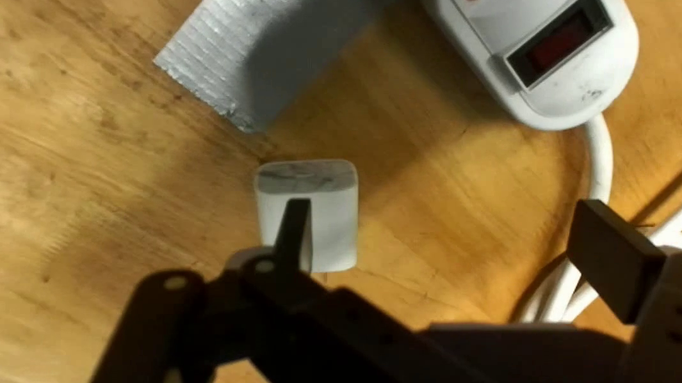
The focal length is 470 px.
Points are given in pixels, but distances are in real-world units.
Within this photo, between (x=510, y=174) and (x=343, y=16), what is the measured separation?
0.360ft

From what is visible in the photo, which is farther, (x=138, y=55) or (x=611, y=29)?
(x=138, y=55)

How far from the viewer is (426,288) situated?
0.255m

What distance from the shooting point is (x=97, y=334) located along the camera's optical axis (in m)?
0.251

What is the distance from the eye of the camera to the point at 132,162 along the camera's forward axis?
0.201m

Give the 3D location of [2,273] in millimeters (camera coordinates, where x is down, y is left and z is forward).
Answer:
(38, 157, 225)

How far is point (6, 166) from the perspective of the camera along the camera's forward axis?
197 millimetres

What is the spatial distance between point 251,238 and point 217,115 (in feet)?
0.210

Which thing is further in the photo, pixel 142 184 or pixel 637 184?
pixel 637 184

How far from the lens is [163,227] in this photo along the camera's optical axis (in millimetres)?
220

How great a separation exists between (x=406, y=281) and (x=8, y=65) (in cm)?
19.7

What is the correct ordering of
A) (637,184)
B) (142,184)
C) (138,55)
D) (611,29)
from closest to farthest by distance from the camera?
(611,29) < (138,55) < (142,184) < (637,184)

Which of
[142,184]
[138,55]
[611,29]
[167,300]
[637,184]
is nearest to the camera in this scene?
[167,300]

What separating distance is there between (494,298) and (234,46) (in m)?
0.193

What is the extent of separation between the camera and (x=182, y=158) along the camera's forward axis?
7.97 inches

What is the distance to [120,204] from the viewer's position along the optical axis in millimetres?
212

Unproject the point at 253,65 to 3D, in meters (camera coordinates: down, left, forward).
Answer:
(-0.049, 0.034, 0.182)

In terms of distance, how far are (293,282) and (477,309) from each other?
18.9 centimetres

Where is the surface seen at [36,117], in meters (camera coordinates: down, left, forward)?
(-0.029, 0.118, 0.188)

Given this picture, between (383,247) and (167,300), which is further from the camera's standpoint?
(383,247)

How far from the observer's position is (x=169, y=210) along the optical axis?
0.215 metres

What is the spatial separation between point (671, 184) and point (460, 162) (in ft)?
0.374

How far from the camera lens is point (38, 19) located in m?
0.169
